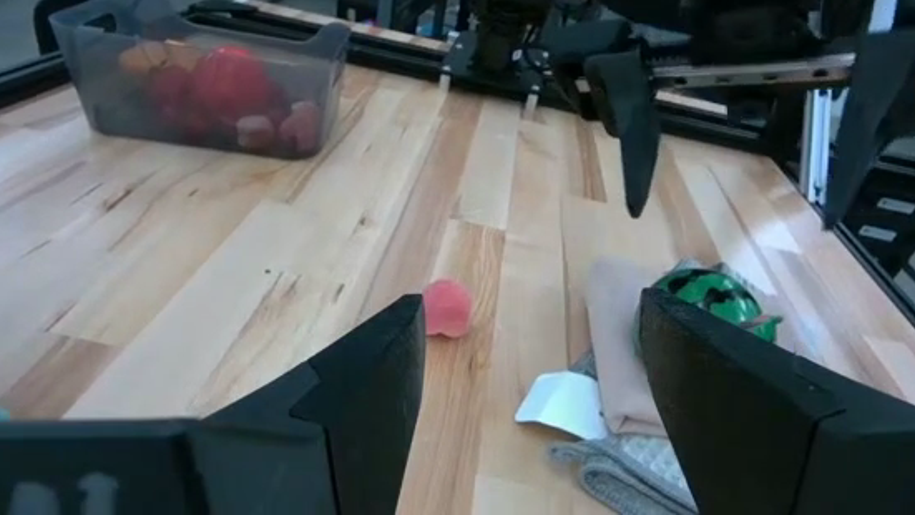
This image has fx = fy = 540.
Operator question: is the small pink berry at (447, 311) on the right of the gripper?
No
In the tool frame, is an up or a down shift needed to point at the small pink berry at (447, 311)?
Down
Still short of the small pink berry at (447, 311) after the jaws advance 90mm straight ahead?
Yes
